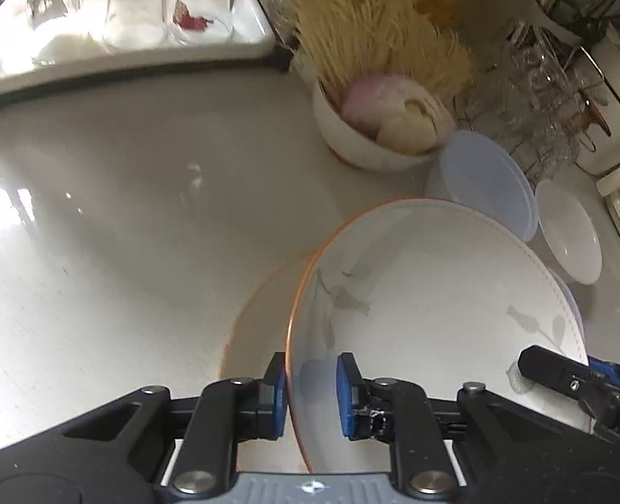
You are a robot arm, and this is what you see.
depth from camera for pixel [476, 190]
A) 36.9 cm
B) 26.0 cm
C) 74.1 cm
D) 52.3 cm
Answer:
A) 36.9 cm
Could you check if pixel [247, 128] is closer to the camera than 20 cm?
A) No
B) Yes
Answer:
A) No
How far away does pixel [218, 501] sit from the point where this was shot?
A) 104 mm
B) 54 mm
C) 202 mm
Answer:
B) 54 mm
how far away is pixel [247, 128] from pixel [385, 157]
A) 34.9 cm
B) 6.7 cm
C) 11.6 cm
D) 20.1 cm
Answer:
C) 11.6 cm
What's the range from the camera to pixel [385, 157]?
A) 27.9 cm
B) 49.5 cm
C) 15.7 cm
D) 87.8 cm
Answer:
A) 27.9 cm
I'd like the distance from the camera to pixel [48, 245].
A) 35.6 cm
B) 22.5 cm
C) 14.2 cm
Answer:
B) 22.5 cm
